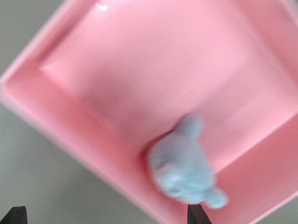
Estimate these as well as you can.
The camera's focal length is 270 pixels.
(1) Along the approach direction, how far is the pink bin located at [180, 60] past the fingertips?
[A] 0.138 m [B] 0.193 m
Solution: B
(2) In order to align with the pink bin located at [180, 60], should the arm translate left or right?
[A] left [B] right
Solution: B
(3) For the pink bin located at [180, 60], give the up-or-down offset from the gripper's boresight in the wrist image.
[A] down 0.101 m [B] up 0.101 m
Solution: B
